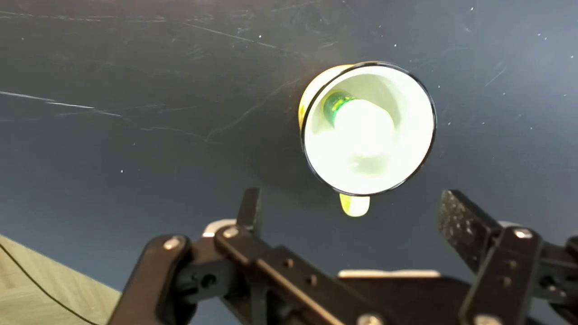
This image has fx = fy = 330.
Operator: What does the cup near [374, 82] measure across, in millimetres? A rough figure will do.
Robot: 94 mm
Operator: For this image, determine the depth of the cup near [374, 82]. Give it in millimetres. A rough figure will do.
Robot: 248 mm
